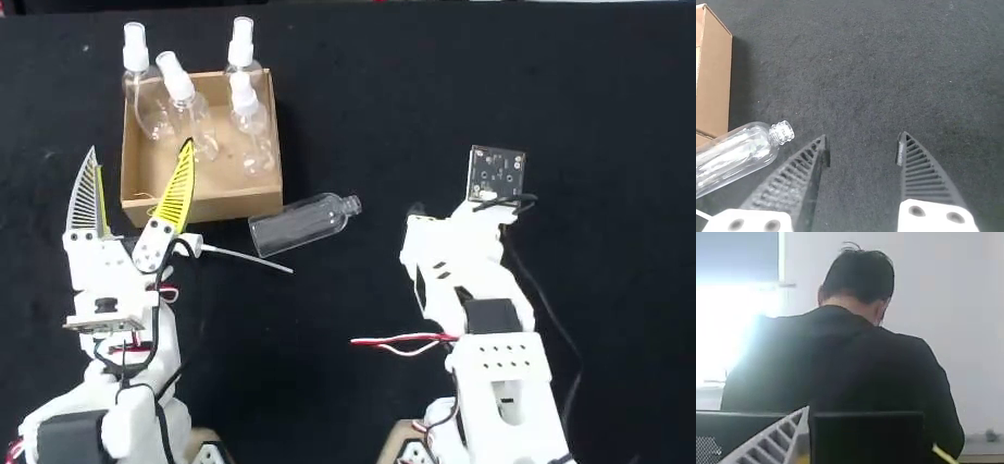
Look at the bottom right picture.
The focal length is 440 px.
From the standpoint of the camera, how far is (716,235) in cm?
249.3

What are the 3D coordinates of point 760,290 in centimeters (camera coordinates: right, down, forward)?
(-47.4, -30.4, 236.0)

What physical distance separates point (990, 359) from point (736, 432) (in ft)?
4.524

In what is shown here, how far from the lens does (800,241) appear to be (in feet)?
7.100

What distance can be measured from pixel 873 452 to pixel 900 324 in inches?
52.18

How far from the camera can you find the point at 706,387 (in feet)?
7.486

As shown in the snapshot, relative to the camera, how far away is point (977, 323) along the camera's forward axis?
1.861 metres

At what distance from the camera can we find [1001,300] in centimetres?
184.5

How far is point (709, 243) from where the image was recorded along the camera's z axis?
249.4cm

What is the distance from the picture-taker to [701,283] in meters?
2.463

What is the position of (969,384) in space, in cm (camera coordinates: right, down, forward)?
(49.2, 15.0, 182.1)

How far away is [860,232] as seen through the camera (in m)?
2.088

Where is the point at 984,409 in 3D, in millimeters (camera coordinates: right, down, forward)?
(540, 245, 1784)

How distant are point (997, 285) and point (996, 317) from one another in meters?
0.144

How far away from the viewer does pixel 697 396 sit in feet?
7.502
